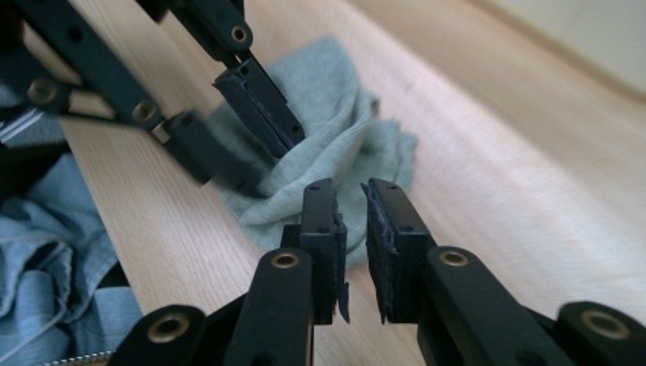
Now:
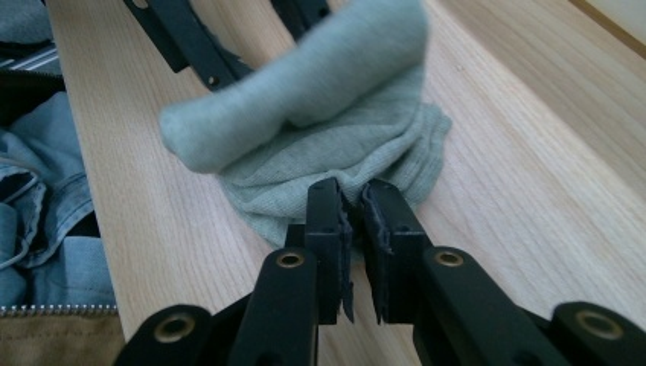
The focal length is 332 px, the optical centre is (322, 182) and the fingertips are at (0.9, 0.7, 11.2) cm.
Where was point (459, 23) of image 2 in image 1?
[398, 44]
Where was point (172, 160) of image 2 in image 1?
[179, 208]
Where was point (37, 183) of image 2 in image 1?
[64, 248]
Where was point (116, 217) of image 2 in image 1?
[139, 263]
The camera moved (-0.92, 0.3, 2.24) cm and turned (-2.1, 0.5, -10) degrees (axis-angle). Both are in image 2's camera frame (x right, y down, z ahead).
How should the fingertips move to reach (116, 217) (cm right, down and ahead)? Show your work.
In image 1: (139, 263)
Lens distortion: small
With the camera's turn undone = (139, 263) rotated by (2.1, -0.5, 10) degrees = (126, 218)
Disparity in x = 126 − 116 = 10 px
Pixels from centre = 126 − 322 = -196 px
Depth = (focal length × move right − pixels from centre × move ahead) / disparity = (332 × (-0.92) − (-196) × 2.24) / 10 = (-305.44 − (-439.04)) / 10 = 133.6 / 10 = 13.4 cm
Right of the camera = (x − centre x) × depth / focal length = (116 − 322) × 13.4 / 332 = -8.3 cm
Down from the camera = (y − centre y) × depth / focal length = (217 − 182) × 13.4 / 332 = 1.4 cm
From the fingertips = (right, down, depth) − fingertips = (-8.3, 1.4, 13.4) − (0.9, 0.7, 11.2) = (-9.2, 0.7, 2.2) cm
Is that point where the fingertips would close? no
